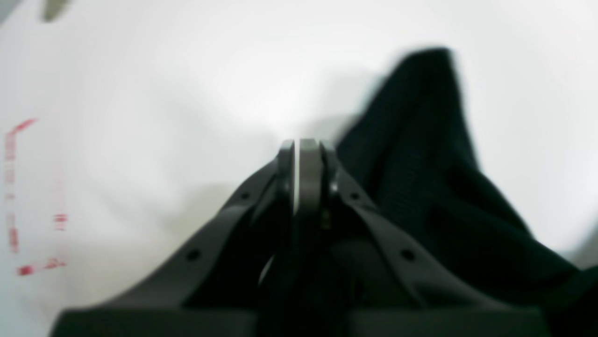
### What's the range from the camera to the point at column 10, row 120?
Roughly 27.2 cm from the viewpoint.

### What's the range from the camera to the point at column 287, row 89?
Roughly 18.2 cm from the viewpoint.

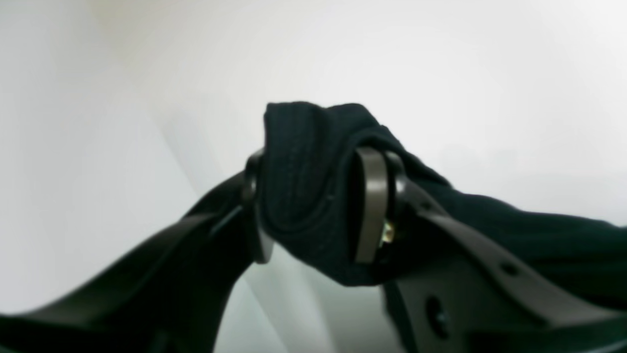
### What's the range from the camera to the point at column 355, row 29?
Roughly 52.1 cm from the viewpoint.

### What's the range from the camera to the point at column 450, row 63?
Roughly 48.1 cm from the viewpoint.

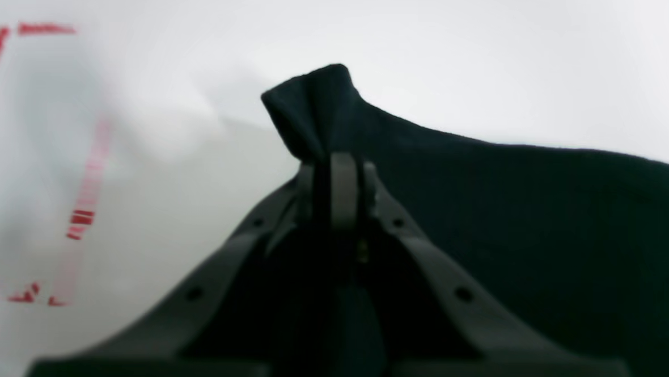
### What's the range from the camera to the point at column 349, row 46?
Roughly 19.8 cm from the viewpoint.

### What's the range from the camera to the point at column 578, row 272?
Roughly 14.9 cm from the viewpoint.

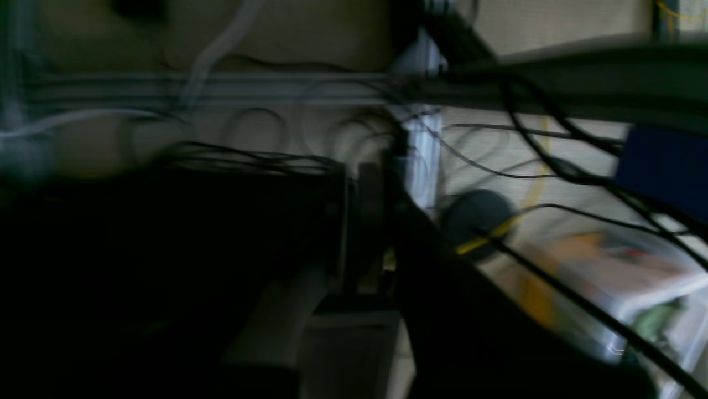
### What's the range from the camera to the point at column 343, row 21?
Roughly 49.1 cm from the viewpoint.

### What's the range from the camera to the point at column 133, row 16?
Roughly 45.6 cm from the viewpoint.

